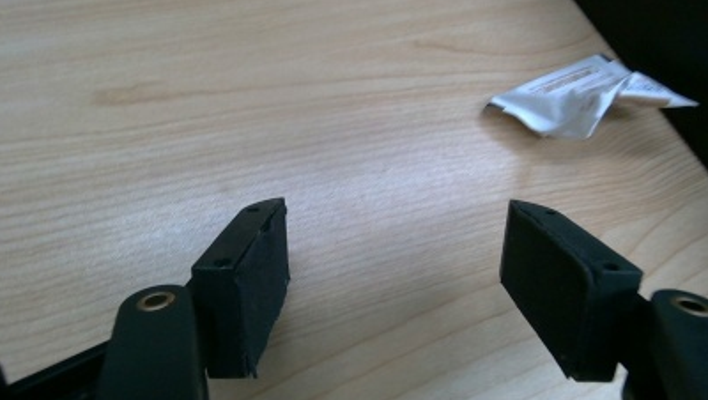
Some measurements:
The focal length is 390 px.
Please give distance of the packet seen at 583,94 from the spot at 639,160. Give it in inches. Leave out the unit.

1.8

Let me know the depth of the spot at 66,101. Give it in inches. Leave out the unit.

4.9

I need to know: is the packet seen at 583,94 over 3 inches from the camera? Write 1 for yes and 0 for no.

1

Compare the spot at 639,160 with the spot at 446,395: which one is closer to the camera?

spot at 446,395

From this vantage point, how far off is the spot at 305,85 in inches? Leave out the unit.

5.5

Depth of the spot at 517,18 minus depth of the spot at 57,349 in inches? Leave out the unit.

2.9

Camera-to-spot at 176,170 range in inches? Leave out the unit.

4.7

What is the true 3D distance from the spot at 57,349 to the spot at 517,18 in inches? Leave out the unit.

8.0

